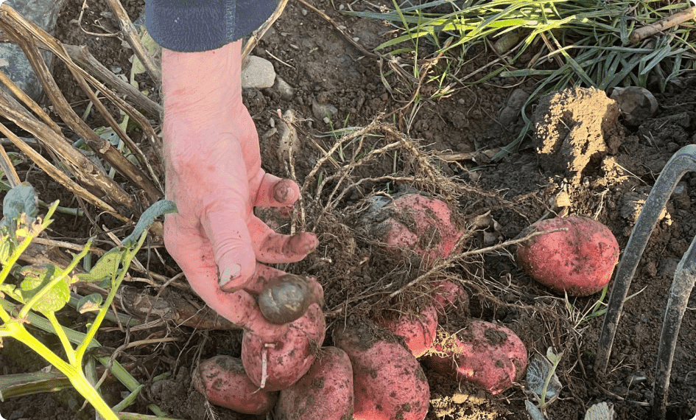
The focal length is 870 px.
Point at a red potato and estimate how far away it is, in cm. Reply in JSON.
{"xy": [570, 255], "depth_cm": 67.6}
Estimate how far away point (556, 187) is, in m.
0.727
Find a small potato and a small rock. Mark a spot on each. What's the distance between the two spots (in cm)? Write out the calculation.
Small potato: at (480, 356), depth ≈ 61.1 cm
Small rock: at (635, 104), depth ≈ 78.2 cm
Gap across the image ≈ 25.8 cm
Depth gap = 78.2 - 61.1 = 17.1 cm
Straight-line distance = sqrt(gap across the image^2 + depth gap^2) = sqrt(25.8^2 + 17.1^2) = 31.0 cm
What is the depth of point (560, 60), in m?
0.834
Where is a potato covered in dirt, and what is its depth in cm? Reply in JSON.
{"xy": [415, 226], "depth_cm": 63.9}
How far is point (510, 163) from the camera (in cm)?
78.2
